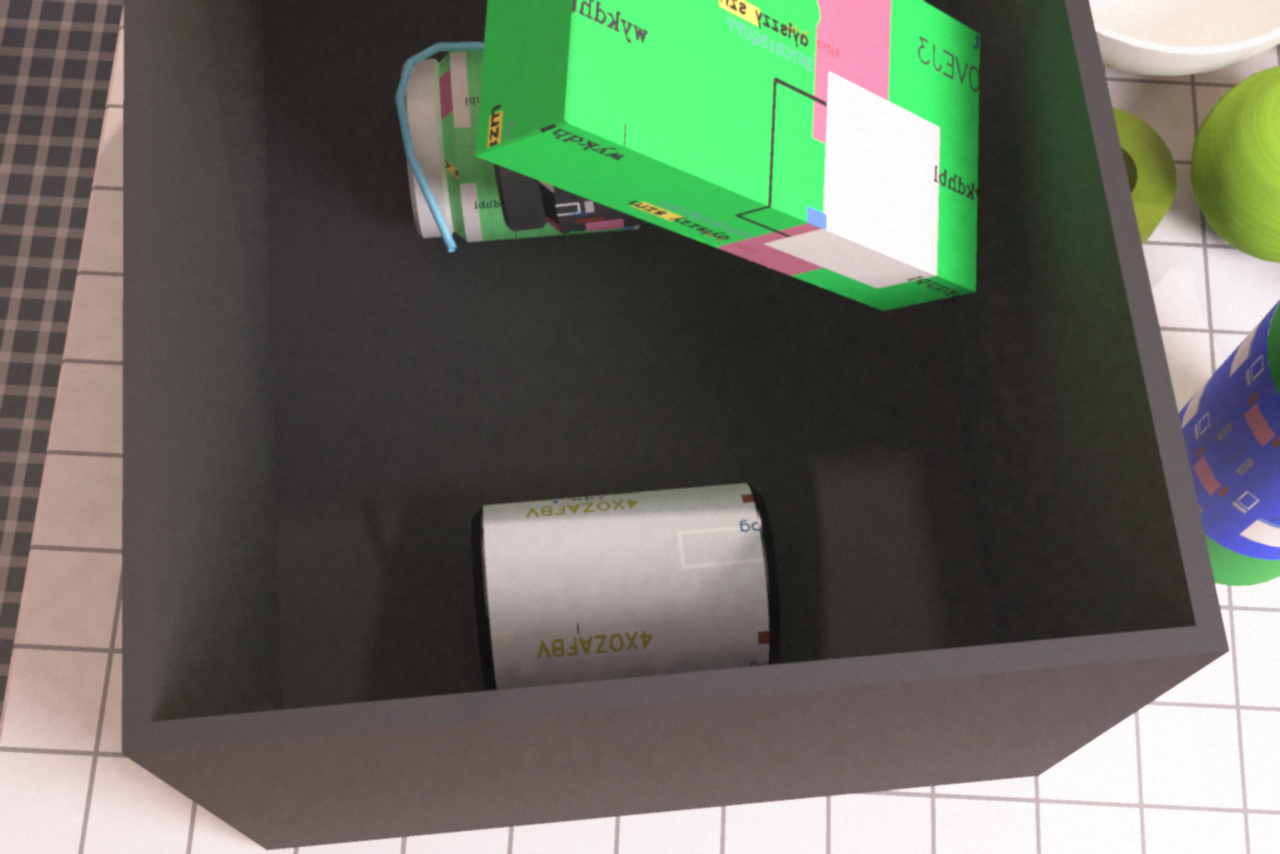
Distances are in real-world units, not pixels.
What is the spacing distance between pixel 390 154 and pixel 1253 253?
372mm

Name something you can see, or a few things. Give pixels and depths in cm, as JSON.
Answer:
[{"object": "can", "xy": [624, 586], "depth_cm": 63.1}]

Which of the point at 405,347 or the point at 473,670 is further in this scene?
the point at 405,347

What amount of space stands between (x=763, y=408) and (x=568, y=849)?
19.7cm

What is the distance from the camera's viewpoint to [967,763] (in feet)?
2.083

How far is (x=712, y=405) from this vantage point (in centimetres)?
73.4

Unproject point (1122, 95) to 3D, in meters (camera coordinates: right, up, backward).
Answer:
(0.218, 0.150, -0.793)

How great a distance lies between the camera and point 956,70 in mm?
586

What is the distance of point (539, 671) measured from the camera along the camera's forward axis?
0.637 metres

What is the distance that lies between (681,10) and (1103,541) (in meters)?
0.215

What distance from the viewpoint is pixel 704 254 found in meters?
0.758

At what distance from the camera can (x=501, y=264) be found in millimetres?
754

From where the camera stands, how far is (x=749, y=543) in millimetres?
637

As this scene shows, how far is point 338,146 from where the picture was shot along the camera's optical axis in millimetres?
771

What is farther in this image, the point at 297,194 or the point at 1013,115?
the point at 297,194

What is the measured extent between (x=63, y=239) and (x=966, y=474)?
107.9 centimetres

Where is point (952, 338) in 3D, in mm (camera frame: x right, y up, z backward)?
(131, 37, -736)

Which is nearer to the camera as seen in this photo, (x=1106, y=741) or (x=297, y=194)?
(x=1106, y=741)
